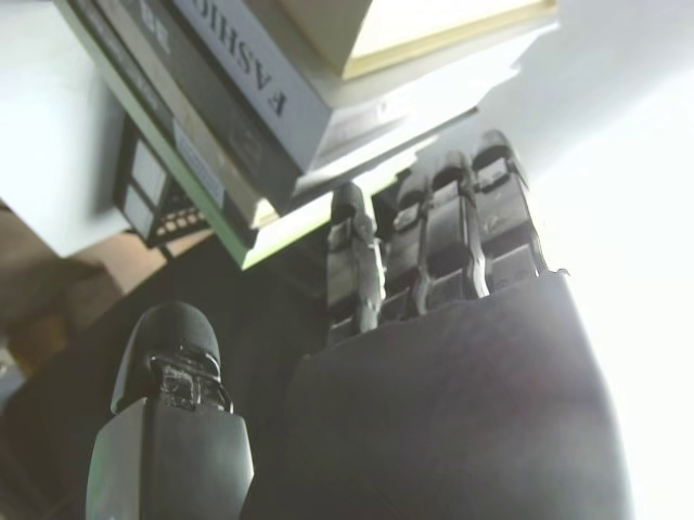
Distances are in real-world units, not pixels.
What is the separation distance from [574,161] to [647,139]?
64 mm

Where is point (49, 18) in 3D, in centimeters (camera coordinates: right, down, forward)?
(-26.1, -21.0, 27.8)

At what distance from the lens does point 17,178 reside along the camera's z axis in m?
0.389

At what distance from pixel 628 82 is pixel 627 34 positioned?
3.8 cm

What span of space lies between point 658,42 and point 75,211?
2.269ft

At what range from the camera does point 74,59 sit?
31.9cm

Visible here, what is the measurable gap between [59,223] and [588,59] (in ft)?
2.204

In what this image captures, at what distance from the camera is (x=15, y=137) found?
1.135ft

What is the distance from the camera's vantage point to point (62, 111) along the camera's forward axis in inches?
14.03

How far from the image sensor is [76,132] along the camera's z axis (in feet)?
1.275

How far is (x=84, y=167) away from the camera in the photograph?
0.439m

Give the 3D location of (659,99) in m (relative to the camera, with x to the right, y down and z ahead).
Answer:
(0.244, -0.151, 0.296)

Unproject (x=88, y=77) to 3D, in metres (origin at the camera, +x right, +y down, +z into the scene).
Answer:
(-0.278, -0.196, 0.343)

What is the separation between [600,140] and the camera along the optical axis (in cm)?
34.1

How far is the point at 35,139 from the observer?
0.363 meters

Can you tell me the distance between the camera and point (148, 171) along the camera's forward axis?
434mm
